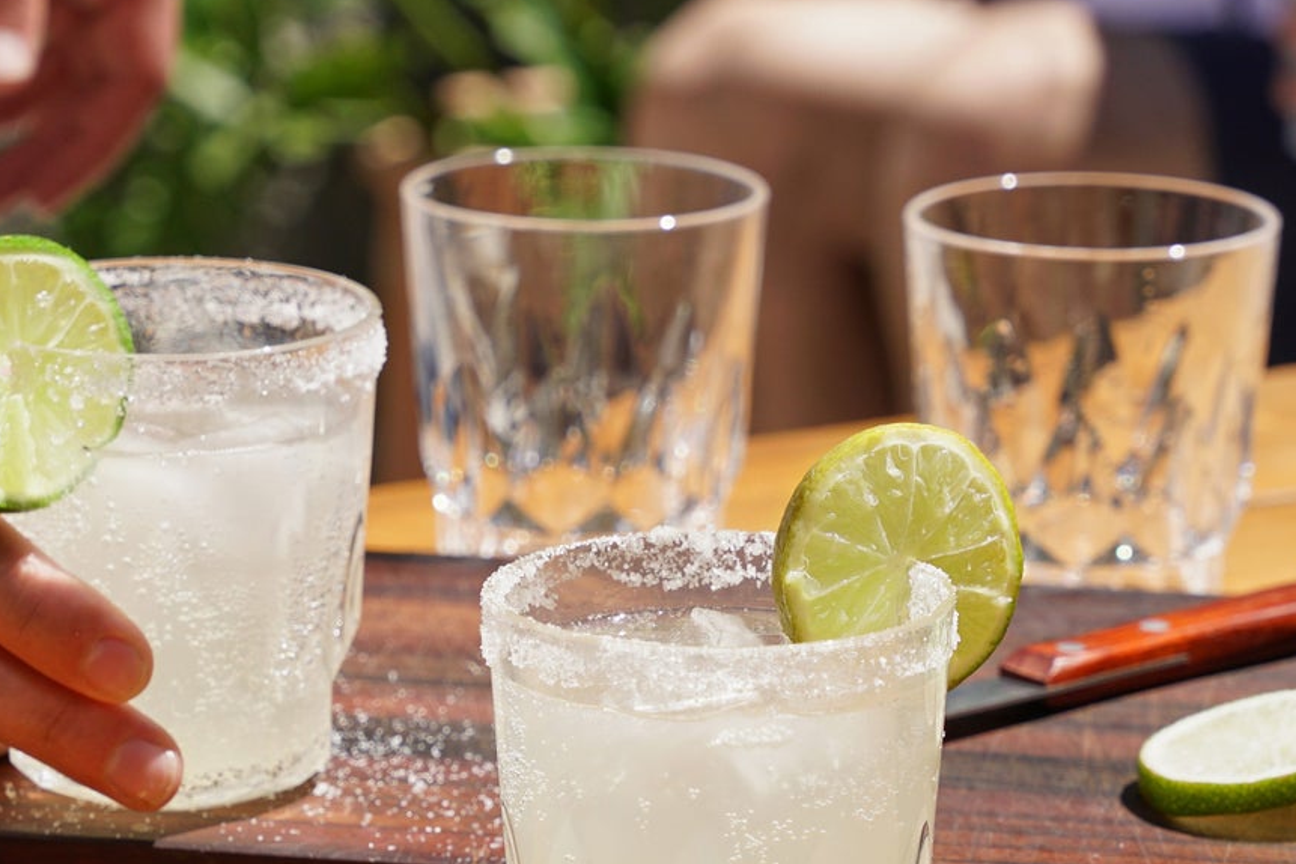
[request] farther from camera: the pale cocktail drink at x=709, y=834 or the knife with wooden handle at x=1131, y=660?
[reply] The knife with wooden handle
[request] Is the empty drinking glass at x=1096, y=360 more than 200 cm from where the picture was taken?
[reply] No
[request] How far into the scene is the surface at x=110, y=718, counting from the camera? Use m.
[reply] 0.872 m
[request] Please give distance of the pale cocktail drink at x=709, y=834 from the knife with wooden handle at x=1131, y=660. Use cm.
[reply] 20.1 cm
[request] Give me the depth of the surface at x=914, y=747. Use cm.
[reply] 79.8 cm
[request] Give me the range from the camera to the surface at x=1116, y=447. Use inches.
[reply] 41.4 in
